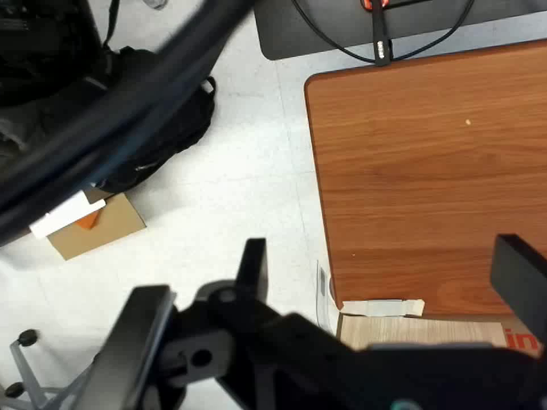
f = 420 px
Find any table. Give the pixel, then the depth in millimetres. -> (474, 171), 505 millimeters
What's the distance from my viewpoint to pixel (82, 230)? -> 1609 millimeters.
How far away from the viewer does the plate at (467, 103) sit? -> I can't answer that: there isn't a plate in the photo.
